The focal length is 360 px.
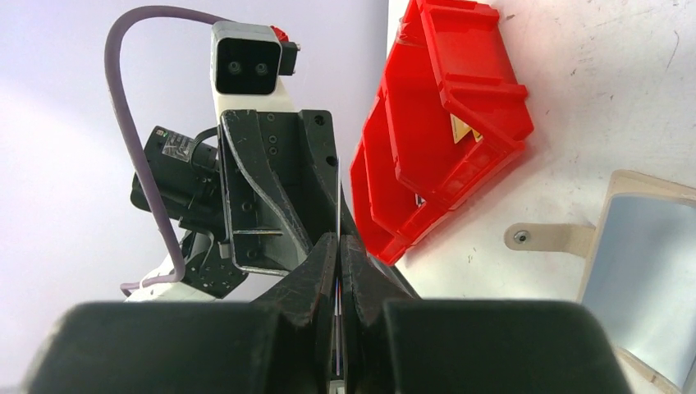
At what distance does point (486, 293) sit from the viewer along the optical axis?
1.165ft

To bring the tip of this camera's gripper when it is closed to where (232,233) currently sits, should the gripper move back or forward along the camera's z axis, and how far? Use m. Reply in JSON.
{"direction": "forward", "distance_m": 0.072}

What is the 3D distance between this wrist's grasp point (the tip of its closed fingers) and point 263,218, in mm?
84

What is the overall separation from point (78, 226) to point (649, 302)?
2.830 ft

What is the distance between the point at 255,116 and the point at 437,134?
0.769ft

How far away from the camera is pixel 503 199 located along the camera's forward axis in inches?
12.83

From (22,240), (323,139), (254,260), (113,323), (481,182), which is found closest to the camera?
(113,323)

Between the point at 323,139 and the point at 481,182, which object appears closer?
the point at 323,139

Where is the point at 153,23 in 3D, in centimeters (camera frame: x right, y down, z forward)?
(-35.3, -31.9, 65.0)

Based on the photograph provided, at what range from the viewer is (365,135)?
519mm

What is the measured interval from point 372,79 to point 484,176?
1.622 feet

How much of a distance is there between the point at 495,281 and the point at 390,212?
0.595ft

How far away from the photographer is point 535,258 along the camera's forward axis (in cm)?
28.3

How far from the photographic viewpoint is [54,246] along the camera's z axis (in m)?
0.701

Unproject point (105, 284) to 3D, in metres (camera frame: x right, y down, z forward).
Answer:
(-0.499, 0.183, 0.734)

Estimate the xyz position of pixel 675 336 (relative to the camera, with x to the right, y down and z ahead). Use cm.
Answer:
(16.9, 7.2, 18.1)

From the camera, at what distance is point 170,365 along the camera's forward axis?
3.0 centimetres

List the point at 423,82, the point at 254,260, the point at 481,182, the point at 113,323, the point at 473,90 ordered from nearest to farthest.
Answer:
the point at 113,323, the point at 254,260, the point at 473,90, the point at 481,182, the point at 423,82

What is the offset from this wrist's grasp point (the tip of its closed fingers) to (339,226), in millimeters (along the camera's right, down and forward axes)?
(0, -3, 38)

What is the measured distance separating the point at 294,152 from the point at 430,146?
19.4cm

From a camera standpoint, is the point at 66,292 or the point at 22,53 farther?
the point at 66,292

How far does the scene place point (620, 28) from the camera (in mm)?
210

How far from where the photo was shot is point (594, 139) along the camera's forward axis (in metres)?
0.229

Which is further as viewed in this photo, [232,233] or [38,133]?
[38,133]

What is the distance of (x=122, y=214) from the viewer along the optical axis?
27.93 inches

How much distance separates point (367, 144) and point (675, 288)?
15.10 inches

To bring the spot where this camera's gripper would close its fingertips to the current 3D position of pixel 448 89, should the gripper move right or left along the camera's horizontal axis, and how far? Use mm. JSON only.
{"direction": "right", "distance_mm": 81}
